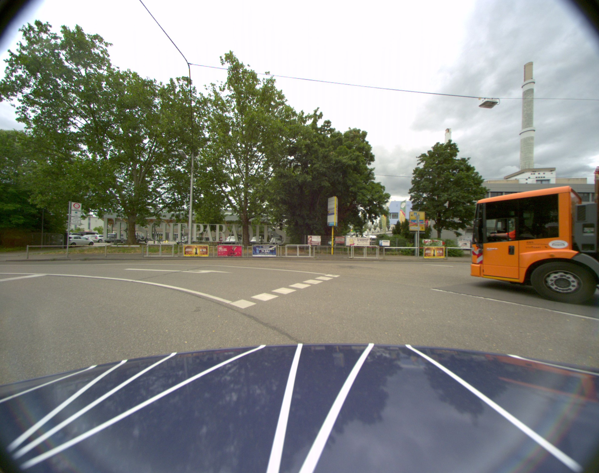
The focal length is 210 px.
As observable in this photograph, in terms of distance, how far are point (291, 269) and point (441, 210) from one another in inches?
695

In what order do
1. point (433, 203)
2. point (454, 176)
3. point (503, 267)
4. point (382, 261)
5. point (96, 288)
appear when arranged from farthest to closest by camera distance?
1. point (433, 203)
2. point (454, 176)
3. point (382, 261)
4. point (96, 288)
5. point (503, 267)

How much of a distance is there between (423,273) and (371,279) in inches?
123

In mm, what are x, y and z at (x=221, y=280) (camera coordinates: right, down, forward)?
(-2912, 1515, 7738)

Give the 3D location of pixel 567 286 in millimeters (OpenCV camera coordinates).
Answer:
(6312, 1126, 4979)

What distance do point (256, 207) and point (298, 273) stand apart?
10.7 metres

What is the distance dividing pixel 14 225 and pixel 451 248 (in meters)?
41.3

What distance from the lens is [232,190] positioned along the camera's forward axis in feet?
54.9

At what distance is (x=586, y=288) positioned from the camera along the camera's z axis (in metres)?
4.73

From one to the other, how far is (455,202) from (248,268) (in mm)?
19024

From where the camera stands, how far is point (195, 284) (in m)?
6.97

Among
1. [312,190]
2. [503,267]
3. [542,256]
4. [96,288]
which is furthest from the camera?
[312,190]

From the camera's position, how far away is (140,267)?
1096 centimetres

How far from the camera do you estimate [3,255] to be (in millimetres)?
19670

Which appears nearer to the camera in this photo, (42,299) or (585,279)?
(585,279)

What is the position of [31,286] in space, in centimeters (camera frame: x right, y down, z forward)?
(-860, 150, 672)

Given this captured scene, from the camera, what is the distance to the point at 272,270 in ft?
33.9

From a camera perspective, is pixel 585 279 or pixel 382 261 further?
pixel 382 261

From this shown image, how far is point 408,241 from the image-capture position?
20122mm

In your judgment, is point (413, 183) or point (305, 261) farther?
point (413, 183)

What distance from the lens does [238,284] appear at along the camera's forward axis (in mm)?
7135

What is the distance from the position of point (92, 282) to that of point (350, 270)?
33.5 feet

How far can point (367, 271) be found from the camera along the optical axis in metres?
10.3
